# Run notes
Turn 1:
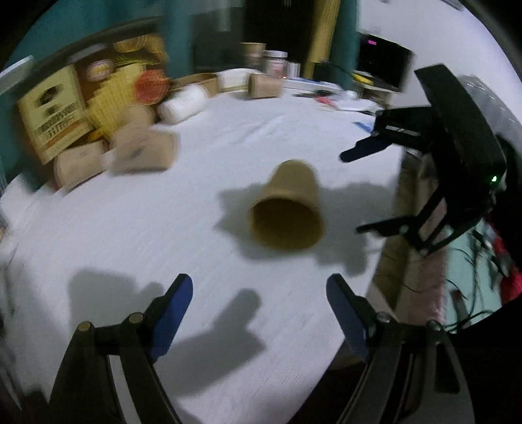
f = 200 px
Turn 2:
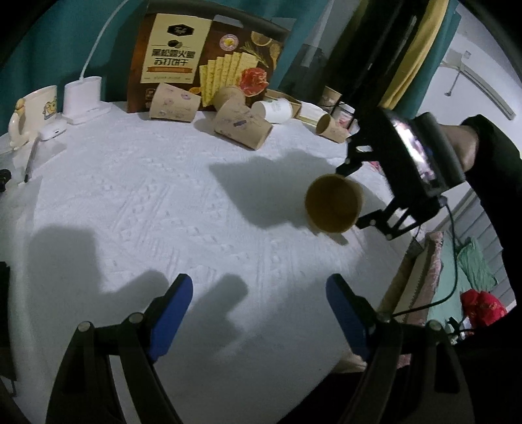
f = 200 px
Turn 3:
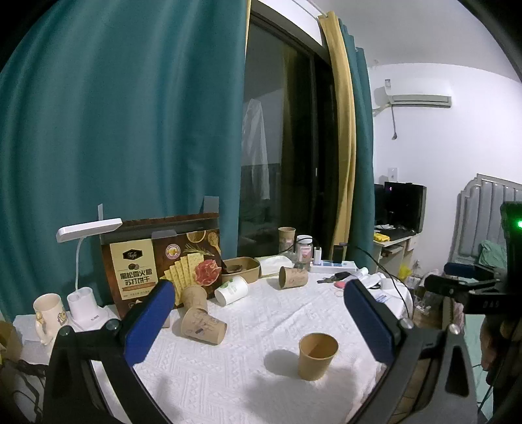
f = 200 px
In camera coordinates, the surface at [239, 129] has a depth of 60.0 cm.
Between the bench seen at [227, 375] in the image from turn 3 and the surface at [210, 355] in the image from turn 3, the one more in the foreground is the bench seen at [227, 375] in the image from turn 3.
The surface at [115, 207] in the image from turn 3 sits 45.9 cm from the camera.
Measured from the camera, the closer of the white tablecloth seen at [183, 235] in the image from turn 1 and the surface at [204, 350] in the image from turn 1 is the surface at [204, 350] in the image from turn 1.
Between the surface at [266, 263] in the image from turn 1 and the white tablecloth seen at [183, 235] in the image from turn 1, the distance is 9.8 cm.
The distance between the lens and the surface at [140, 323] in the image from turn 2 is 6.4 cm.
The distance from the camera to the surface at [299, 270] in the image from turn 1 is 19.7 cm.
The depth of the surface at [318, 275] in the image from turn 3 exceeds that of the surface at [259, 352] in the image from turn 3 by 36.8 cm.
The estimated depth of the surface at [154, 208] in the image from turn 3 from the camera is 55.3 cm.
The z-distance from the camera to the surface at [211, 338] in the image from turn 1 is 15.2 cm.
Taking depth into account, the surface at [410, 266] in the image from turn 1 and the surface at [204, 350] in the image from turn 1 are 100.8 cm apart.
